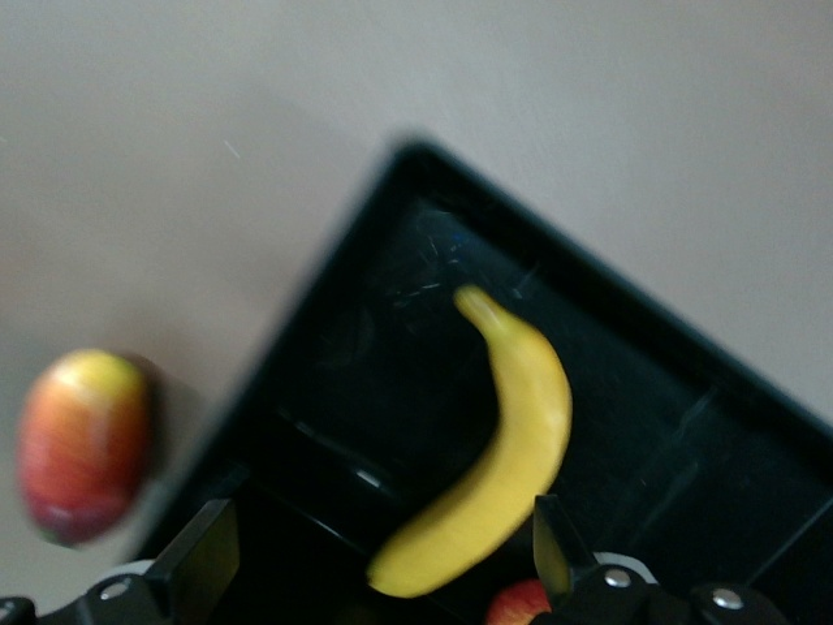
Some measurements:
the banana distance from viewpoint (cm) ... 27.5
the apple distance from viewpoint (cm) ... 30.6
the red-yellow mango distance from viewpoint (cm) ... 28.1
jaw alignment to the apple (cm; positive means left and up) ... -7.2, -12.5
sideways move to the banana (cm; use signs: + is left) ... -5.4
